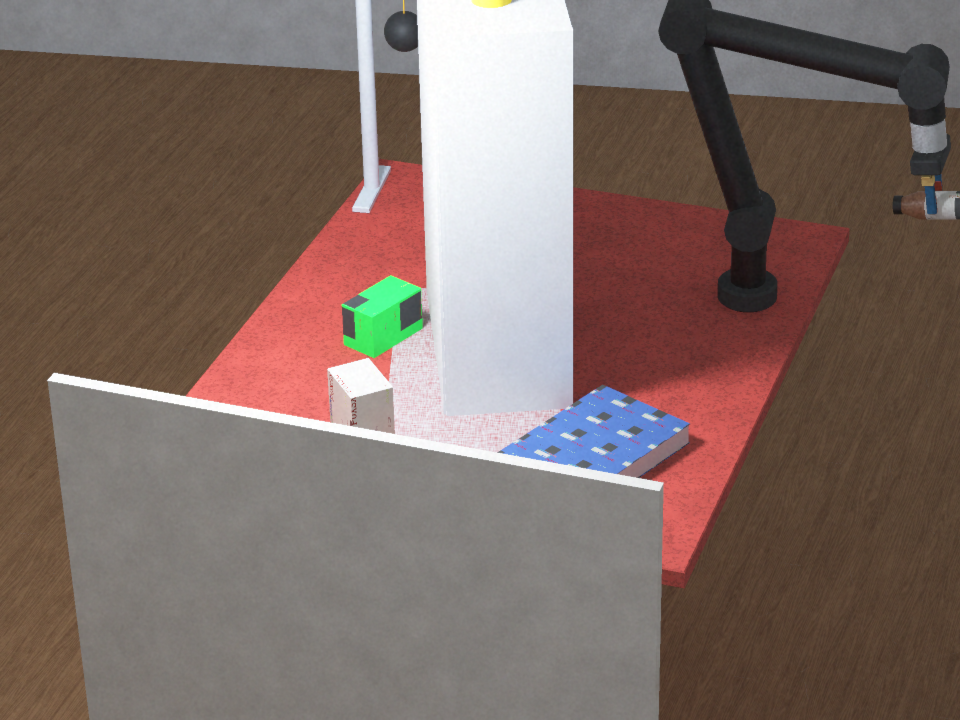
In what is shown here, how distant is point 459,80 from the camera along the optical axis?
3770mm

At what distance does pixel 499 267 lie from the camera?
3936 millimetres

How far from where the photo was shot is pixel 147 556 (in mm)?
3796

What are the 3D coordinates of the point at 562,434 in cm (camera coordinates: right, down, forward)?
(12.3, 11.1, 395.3)

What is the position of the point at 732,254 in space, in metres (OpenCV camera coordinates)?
(0.408, -0.170, 4.296)

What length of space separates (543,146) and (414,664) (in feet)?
2.51

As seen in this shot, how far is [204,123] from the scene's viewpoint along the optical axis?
267.02 inches

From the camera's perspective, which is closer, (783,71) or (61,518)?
(61,518)

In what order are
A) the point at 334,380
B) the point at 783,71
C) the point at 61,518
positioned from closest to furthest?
the point at 334,380 → the point at 61,518 → the point at 783,71

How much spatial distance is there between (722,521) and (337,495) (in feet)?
5.81

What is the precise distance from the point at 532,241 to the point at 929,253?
2.43 m

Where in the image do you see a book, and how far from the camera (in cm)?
(605,435), 394.8 cm

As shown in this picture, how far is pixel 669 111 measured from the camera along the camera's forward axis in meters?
6.79

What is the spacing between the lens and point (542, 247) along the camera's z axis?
3.92 m

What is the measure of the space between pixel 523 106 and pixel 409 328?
581 mm

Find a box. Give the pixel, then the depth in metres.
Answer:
(382, 316), 4.191 metres

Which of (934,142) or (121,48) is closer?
(934,142)

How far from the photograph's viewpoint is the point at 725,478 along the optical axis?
3908mm

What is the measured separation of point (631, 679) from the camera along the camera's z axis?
3610 millimetres
